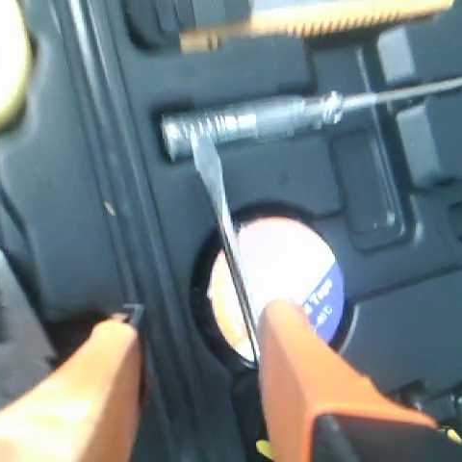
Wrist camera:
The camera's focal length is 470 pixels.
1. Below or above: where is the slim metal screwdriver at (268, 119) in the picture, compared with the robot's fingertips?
In the picture, the slim metal screwdriver at (268, 119) is above the robot's fingertips.
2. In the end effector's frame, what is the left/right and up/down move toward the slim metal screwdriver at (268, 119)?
Move the gripper 2.2 centimetres right and 4.4 centimetres up.
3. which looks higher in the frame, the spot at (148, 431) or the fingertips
In the frame, the fingertips appear higher than the spot at (148, 431).
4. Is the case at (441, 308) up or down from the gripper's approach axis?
In the gripper's own frame, pointing straight at the case at (441, 308) requires the gripper to move down.
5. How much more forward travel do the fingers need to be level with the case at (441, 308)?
5.2 centimetres forward.
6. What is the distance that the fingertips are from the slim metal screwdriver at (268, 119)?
approx 8.1 centimetres
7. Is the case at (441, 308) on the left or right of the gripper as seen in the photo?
I'd say right.
